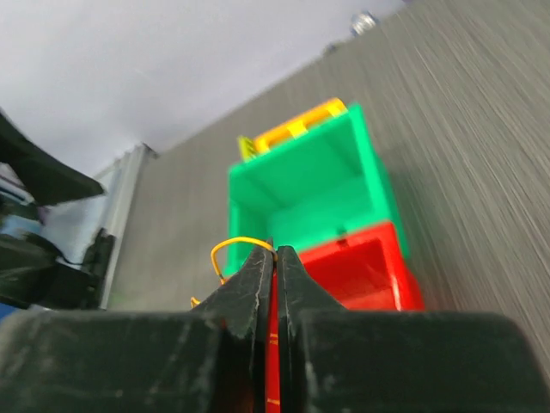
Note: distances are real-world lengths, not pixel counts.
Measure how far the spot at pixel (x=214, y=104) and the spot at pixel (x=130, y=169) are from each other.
~199mm
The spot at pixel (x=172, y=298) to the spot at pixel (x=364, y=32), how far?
~423mm
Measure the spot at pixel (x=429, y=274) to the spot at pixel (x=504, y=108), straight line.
~162mm
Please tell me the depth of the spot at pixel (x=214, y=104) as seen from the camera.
~672mm
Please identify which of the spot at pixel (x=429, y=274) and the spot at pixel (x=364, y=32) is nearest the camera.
the spot at pixel (x=429, y=274)
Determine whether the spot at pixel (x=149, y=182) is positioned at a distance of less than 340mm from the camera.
no
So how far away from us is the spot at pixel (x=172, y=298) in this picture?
~445mm
